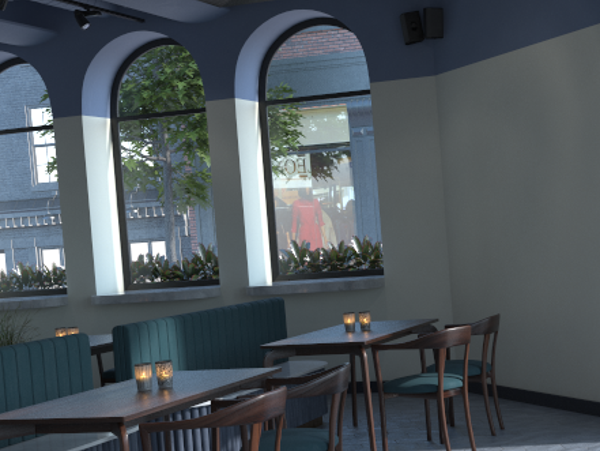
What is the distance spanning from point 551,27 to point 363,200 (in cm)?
305

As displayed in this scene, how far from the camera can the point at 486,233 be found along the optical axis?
9.56 meters

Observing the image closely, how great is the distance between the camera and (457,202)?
32.8ft

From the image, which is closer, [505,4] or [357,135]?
[505,4]

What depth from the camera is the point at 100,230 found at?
1177 cm

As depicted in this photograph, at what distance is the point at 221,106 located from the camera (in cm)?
1106

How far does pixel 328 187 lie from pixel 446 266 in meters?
1.55

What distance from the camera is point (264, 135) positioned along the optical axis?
11.4 meters

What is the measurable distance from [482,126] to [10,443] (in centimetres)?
471

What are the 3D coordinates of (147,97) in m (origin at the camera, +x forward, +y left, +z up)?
(11.94, 1.45, 1.23)

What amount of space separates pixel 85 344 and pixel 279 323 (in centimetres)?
252

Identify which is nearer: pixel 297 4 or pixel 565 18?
pixel 565 18

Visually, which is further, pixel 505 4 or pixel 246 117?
pixel 246 117

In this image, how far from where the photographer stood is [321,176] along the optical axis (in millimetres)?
11208

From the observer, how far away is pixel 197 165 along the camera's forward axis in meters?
11.7

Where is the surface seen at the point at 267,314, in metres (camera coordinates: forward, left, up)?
(9.11, 0.24, -0.66)

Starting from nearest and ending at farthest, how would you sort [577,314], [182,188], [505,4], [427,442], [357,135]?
1. [427,442]
2. [577,314]
3. [505,4]
4. [357,135]
5. [182,188]

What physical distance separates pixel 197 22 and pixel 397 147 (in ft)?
7.20

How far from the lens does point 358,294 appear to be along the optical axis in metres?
10.5

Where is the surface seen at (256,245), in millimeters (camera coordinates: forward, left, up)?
(11172, 389, -189)

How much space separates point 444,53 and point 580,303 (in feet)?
8.87

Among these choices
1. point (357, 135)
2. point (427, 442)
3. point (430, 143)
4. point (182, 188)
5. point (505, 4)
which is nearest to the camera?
point (427, 442)

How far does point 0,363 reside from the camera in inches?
249
